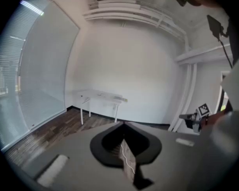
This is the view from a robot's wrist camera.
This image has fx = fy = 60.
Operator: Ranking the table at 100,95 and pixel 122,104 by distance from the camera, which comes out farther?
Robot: pixel 122,104
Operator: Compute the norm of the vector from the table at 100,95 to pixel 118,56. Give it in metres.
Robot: 0.97 metres
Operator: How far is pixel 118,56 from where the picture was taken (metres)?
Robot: 1.21 metres
